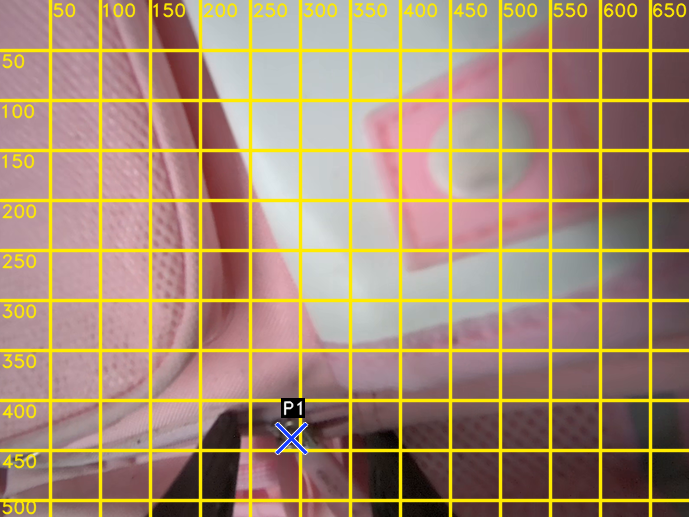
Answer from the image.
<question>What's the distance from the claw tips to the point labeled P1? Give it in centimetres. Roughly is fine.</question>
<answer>1 cm</answer>
